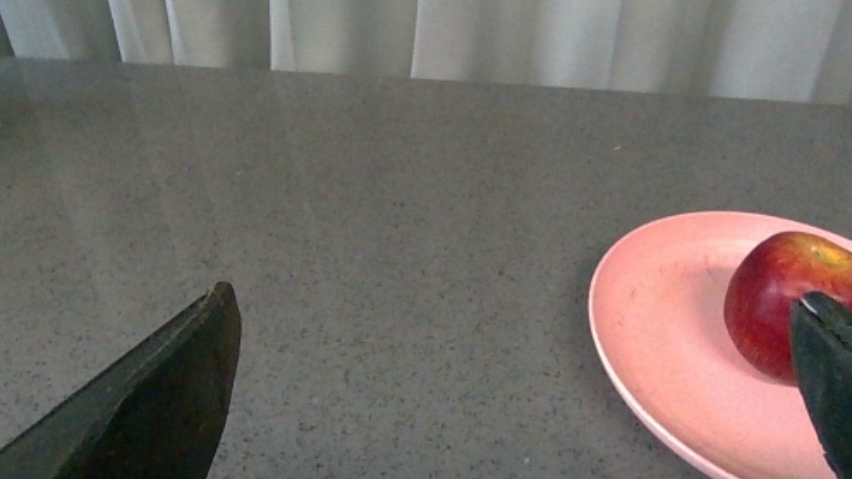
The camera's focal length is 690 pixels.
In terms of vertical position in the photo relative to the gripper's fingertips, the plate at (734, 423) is further down.
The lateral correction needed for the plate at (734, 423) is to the right.
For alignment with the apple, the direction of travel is right.
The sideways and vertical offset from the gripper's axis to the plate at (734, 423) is 14.6 cm to the right and 23.1 cm down.
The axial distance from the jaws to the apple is 21.3 cm.
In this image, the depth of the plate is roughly 36.5 cm.
